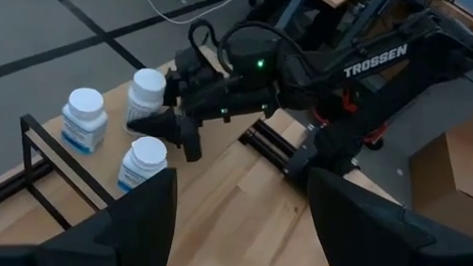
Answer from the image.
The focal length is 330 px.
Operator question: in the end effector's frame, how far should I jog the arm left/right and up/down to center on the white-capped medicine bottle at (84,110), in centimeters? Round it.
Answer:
left by 17 cm / down by 6 cm
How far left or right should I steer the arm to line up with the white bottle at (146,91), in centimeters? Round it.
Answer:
left by 10 cm
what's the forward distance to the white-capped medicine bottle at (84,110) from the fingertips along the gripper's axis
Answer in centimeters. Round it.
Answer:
~27 cm
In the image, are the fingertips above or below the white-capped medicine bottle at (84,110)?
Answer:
below
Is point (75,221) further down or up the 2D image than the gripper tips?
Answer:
down
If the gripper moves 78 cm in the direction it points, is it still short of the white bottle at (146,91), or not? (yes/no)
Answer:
no
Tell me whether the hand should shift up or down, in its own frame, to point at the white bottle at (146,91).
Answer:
down
